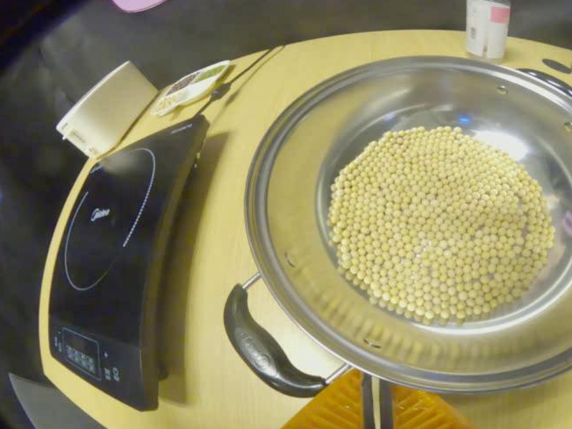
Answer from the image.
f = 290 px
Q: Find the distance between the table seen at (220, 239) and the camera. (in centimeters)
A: I'd say 26.6 centimeters.
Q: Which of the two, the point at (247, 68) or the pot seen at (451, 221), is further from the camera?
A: The point at (247, 68) lies farther out.
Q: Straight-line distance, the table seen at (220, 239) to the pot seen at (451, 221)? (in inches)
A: Roughly 7.9 inches.
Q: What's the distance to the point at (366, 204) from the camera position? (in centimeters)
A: Somewhere near 20.6 centimeters.
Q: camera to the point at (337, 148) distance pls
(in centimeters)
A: About 22.8 centimeters from the camera.
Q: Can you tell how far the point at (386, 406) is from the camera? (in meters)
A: Approximately 0.081 meters.
